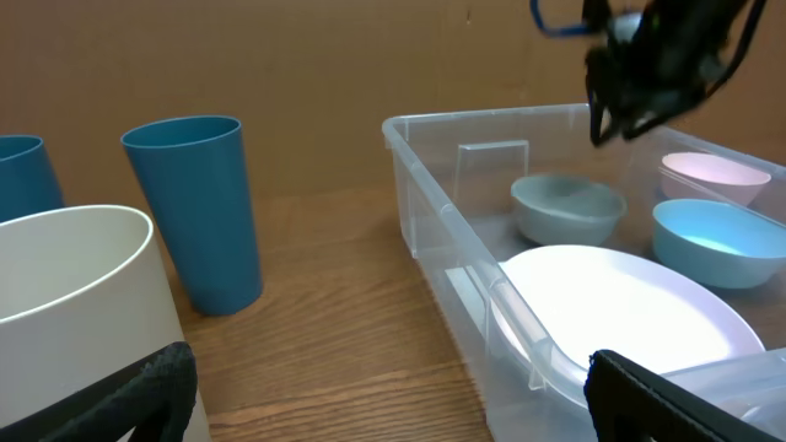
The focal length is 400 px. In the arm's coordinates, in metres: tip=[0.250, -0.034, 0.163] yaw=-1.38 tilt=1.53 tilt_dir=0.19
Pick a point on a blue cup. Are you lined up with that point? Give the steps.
Blue cup: at (184, 151)
Spot straight below the gripper: below the picture
Offset right in the picture ~ -0.155 m
Offset up in the picture ~ 0.211 m
Picture right, in the arm's axes = (cos(yaw), sin(yaw)) = (cos(-1.38), sin(-1.38)) = (0.190, -0.982)
Picture up, in the arm's axes = (-sin(yaw), cos(yaw)) = (0.982, 0.190)
Move = offset right * picture right + offset up * picture up = -0.155 * (0.190, -0.982) + 0.211 * (0.982, 0.190) = (0.178, 0.192) m
Target = tip + move = (0.250, -0.034) + (0.178, 0.192) = (0.428, 0.158) m
Distance to move = sqrt(0.178**2 + 0.192**2) = 0.262 m
Lined up (within 0.02 m)? 0.262 >= 0.02, so no
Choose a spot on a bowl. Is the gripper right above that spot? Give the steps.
Bowl: at (721, 244)
Spot straight below the gripper: below the picture
Offset right in the picture ~ 0.287 m
Offset up in the picture ~ 0.232 m
Picture right, in the arm's axes = (cos(yaw), sin(yaw)) = (cos(-1.38), sin(-1.38)) = (0.190, -0.982)
Picture up, in the arm's axes = (-sin(yaw), cos(yaw)) = (0.982, 0.190)
Move = offset right * picture right + offset up * picture up = 0.287 * (0.190, -0.982) + 0.232 * (0.982, 0.190) = (0.282, -0.238) m
Target = tip + move = (0.250, -0.034) + (0.282, -0.238) = (0.532, -0.272) m
Distance to move = sqrt(0.282**2 + (-0.238)**2) = 0.369 m
Lined up (within 0.02 m)? 0.369 >= 0.02, so no
